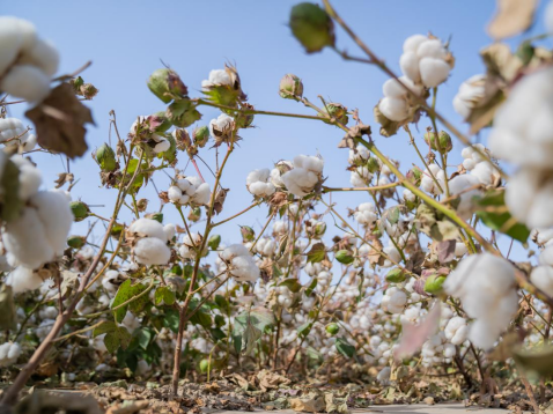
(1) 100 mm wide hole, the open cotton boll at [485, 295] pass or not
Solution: Yes
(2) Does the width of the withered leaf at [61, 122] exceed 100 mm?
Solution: No
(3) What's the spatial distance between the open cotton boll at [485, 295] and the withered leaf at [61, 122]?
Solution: 396 mm
